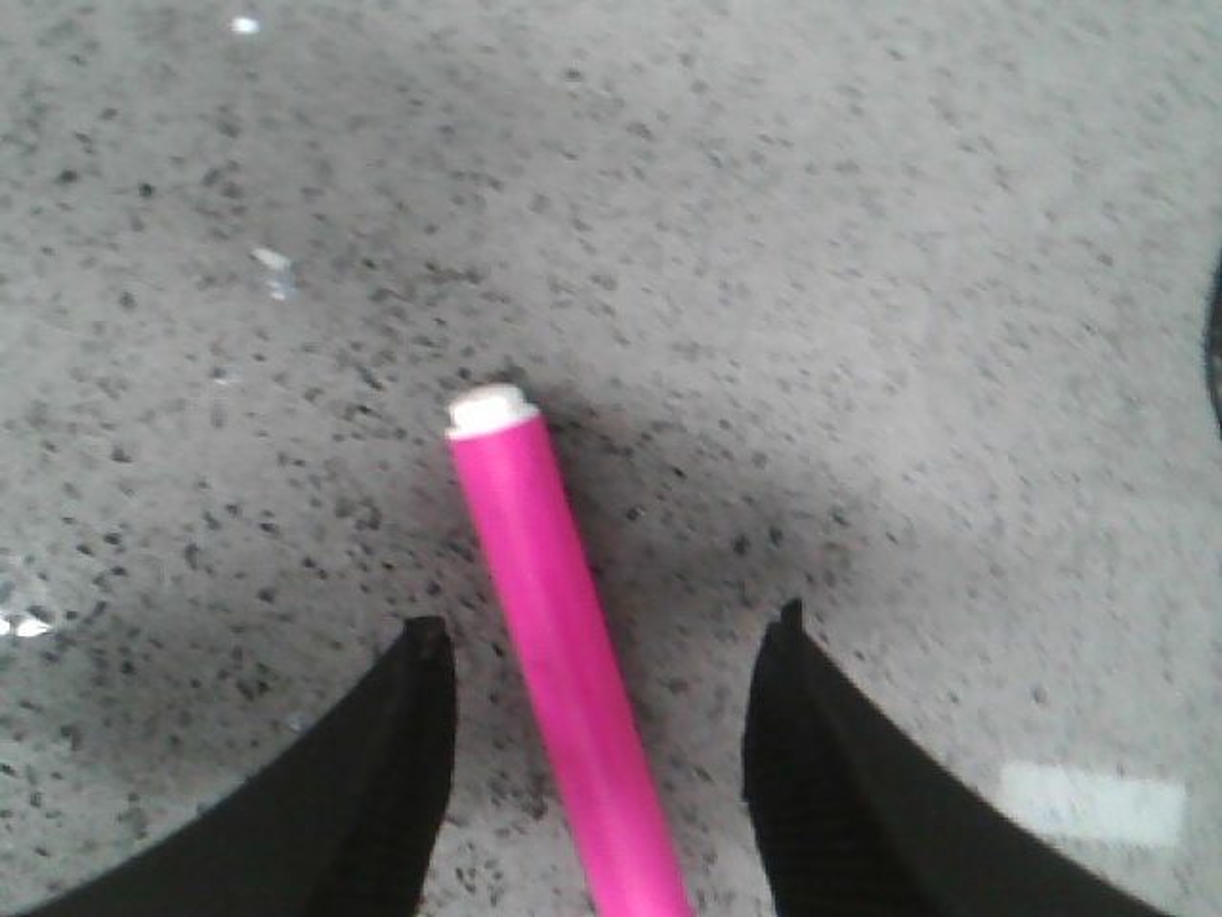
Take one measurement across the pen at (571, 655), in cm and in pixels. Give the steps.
True span ≈ 1.5 cm
Edges: (523, 670), (611, 643)
Span in pixels = √((611 - 523)² + (670 - 643)²) = 92 px
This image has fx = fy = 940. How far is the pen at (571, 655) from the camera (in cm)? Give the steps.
Depth = focal length × true span / span in pixels = 940 × 1.5 / 92 = 15.3 cm
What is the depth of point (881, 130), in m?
0.190
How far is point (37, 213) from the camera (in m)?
0.140
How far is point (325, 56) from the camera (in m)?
0.154
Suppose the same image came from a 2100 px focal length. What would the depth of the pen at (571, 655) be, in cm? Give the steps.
Depth = focal length × true span / span in pixels = 2100 × 1.5 / 92 = 34.2 cm
